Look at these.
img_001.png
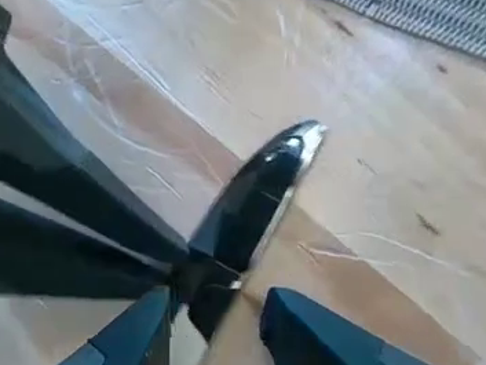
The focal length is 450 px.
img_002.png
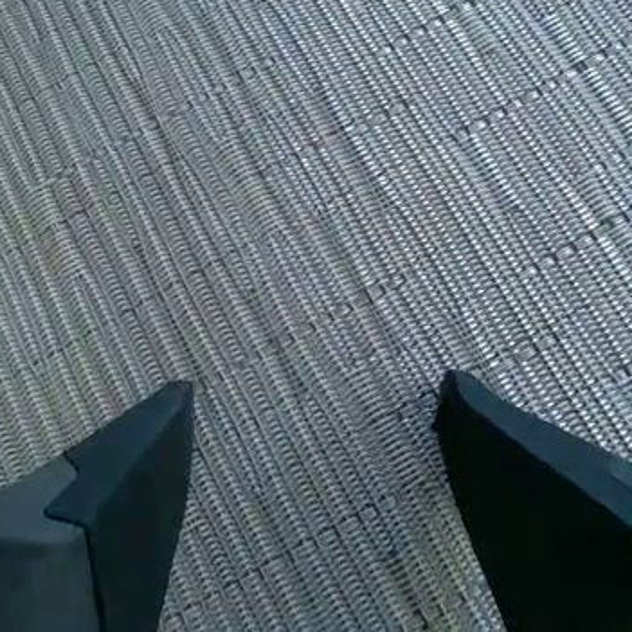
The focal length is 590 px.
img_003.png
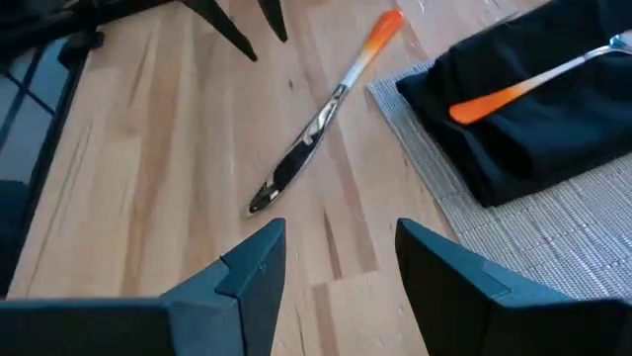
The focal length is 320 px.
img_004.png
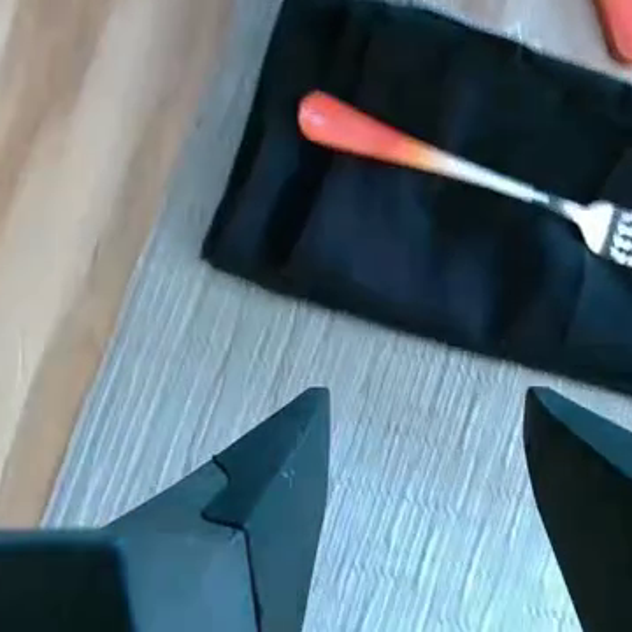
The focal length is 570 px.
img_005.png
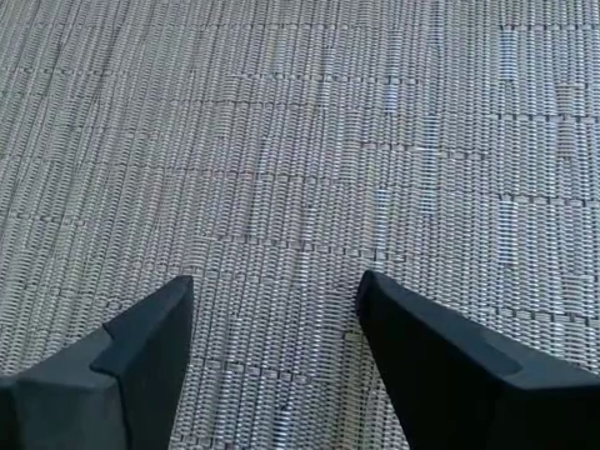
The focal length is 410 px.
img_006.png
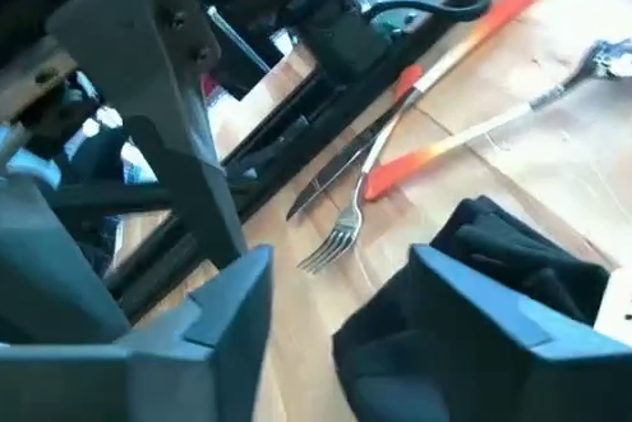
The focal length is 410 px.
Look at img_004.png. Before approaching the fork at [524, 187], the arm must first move 45 millimetres right and 25 millimetres up.
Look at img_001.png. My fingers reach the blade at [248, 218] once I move 2 millimetres right, 26 millimetres up and 10 millimetres back.
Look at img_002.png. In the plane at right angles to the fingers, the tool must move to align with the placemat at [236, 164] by 18 millimetres left and 40 millimetres up.
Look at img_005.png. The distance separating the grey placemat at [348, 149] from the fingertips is 49 millimetres.
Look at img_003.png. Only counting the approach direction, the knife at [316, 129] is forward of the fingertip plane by 153 millimetres.
